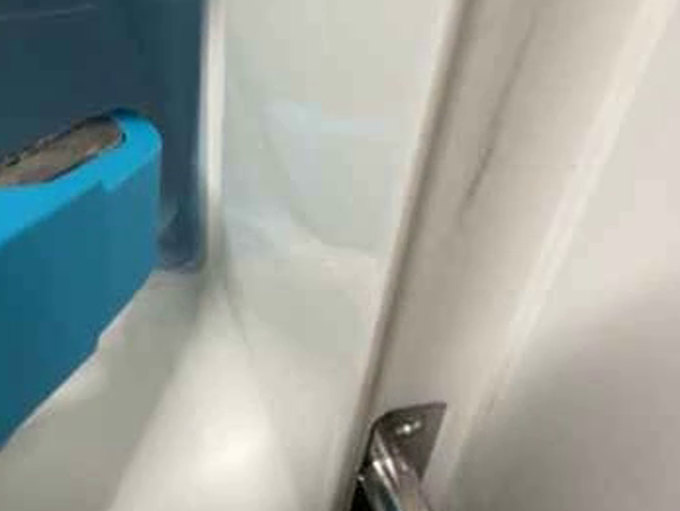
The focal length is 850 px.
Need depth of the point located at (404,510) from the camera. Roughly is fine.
13cm

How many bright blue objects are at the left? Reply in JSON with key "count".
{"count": 1}

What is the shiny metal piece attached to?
It is on the pale, off-white frame or panel edge.

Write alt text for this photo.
A blurry close-up of a bright blue object beside glossy white surfaces, with a shiny metal fitting at the bottom.

